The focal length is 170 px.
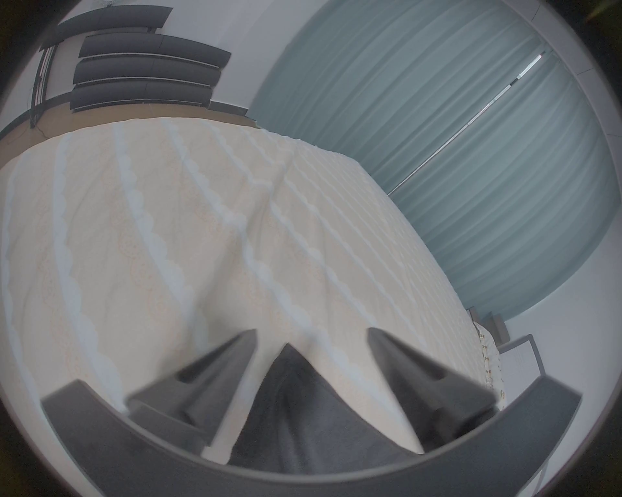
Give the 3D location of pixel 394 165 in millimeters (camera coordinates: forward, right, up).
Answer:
(1079, 614, 611)

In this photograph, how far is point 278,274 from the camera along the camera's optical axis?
6.26 inches

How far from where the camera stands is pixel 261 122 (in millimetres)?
1504

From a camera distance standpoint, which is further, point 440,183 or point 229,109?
point 229,109

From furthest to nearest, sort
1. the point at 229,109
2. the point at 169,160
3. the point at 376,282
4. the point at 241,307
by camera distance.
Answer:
the point at 229,109, the point at 376,282, the point at 169,160, the point at 241,307

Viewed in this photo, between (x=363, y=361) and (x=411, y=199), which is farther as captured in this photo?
(x=411, y=199)

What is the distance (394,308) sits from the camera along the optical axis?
0.256 metres

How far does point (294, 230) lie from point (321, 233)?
0.160 ft

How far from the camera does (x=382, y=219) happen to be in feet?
1.640

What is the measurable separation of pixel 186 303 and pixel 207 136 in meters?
0.253

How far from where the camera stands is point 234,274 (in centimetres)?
13.2

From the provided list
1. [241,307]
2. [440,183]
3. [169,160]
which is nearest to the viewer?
[241,307]

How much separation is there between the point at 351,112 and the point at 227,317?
1.549 meters

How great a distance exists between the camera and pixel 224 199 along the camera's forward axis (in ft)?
0.551

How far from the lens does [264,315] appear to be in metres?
0.128

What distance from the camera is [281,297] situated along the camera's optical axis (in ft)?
0.480

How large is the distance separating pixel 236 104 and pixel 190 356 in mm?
2215

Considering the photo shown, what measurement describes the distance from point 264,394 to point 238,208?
0.172 meters

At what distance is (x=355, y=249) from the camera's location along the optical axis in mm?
279

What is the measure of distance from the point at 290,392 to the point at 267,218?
6.75 inches

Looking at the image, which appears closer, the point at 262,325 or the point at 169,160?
the point at 262,325

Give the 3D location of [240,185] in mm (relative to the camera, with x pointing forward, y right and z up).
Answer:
(196, -88, 80)

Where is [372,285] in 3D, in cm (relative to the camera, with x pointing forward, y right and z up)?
(25.0, 9.7, -5.8)
